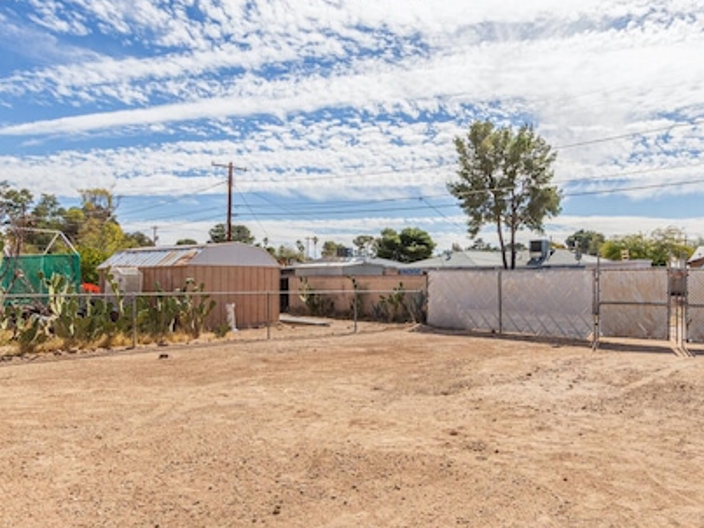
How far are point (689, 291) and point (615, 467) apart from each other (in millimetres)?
10525

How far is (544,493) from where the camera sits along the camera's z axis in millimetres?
4766

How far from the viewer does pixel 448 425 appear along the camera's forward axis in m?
7.10

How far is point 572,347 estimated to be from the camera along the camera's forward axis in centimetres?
1440

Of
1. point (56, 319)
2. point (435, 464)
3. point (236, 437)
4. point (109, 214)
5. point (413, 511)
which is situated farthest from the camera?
point (109, 214)

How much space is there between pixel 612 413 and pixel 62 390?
8.39 meters

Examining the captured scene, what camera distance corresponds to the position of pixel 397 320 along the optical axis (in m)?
22.6

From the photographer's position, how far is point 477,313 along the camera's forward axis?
1867 centimetres

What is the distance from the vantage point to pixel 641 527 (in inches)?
161

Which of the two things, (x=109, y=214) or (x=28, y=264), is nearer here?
(x=28, y=264)

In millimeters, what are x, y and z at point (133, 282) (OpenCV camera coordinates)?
(-7795, 676, 22020)

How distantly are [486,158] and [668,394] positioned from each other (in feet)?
96.8

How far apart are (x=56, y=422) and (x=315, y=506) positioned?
451 cm

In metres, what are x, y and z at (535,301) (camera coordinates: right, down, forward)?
(5.43, 1.11, 16.87)

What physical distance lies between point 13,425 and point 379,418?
14.7 feet

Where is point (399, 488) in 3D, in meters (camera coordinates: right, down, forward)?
(0.42, 1.93, 5.01)

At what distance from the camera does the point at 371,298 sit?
24.4m

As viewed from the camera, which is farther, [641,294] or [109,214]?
[109,214]

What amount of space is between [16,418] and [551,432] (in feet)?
22.0

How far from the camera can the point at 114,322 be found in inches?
619

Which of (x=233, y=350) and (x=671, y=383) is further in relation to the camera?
(x=233, y=350)

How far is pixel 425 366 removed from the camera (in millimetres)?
11824

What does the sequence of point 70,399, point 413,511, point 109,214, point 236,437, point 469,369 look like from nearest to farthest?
point 413,511, point 236,437, point 70,399, point 469,369, point 109,214
